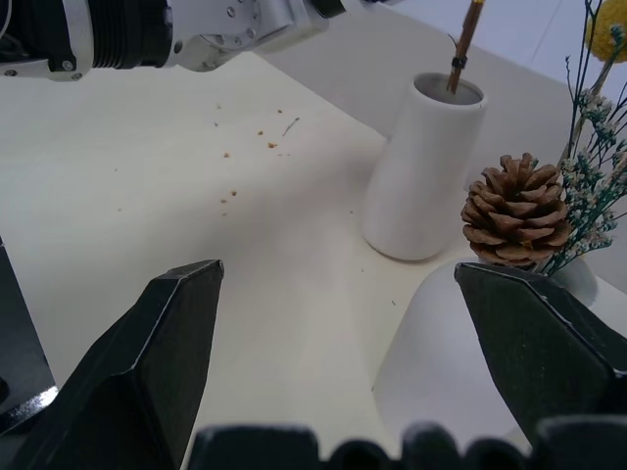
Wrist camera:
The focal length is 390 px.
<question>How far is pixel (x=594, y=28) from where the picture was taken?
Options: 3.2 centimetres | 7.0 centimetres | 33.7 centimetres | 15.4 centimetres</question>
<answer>15.4 centimetres</answer>
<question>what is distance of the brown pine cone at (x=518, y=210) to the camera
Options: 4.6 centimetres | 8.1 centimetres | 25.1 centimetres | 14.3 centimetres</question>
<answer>14.3 centimetres</answer>
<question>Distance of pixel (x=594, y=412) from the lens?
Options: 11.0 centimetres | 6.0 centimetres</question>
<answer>6.0 centimetres</answer>
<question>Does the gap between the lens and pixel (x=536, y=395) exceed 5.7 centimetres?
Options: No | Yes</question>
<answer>Yes</answer>
